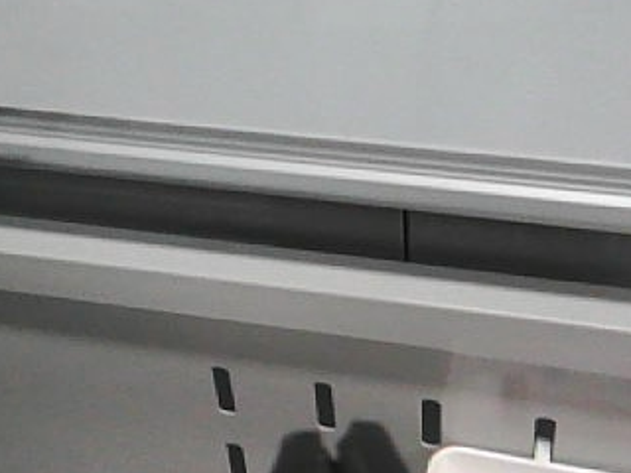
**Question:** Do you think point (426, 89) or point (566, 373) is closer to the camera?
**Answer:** point (426, 89)

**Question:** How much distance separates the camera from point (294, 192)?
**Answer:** about 29.4 centimeters

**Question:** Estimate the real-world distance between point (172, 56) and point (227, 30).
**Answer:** about 2.0 centimeters

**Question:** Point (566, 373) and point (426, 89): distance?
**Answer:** about 11.8 centimeters

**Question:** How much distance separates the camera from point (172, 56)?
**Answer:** about 28.2 centimeters

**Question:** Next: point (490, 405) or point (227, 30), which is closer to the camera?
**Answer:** point (227, 30)

